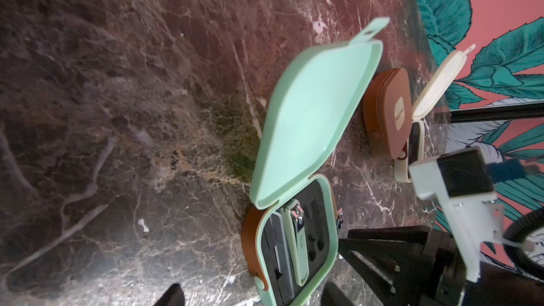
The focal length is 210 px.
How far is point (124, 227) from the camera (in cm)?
12.3
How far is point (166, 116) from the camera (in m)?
0.13
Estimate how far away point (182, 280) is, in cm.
14.7
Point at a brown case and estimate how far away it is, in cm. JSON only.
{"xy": [387, 99], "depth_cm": 28.3}
